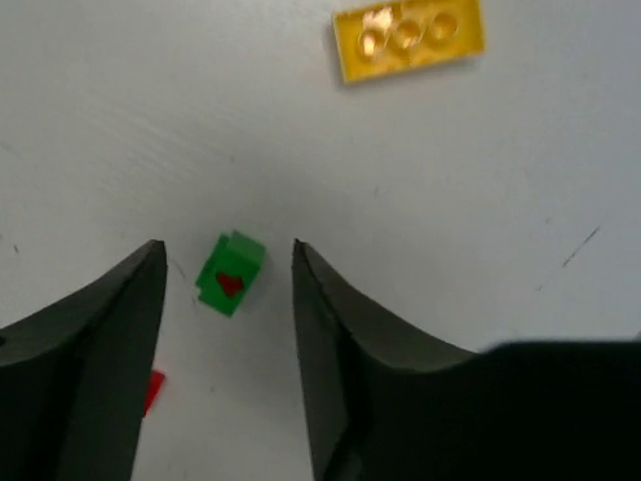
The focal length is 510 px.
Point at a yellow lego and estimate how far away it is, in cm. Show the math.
Pixel: (434, 26)
Edges: (338, 49), (480, 16)
Size in the image = √((480 - 338)² + (49 - 16)²) = 146 px
Actual size ≈ 6.2 cm
Depth = focal length × actual size / size in the image = 510 × 6.2 / 146 = 21.7 cm
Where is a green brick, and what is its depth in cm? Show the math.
Pixel: (230, 270)
Edges: (211, 305), (248, 238)
Size in the image = √((248 - 211)² + (305 - 238)²) = 77 px
Actual size ≈ 3.8 cm
Depth = focal length × actual size / size in the image = 510 × 3.8 / 77 = 25.2 cm
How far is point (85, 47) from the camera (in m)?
0.25
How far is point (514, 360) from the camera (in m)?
0.03
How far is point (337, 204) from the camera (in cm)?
26.3
